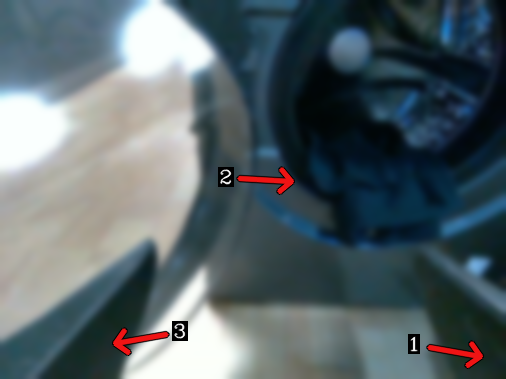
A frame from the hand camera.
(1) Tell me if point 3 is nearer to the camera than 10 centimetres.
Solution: yes
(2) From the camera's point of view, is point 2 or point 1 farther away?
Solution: point 2
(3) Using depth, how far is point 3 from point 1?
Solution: 8.8 centimetres
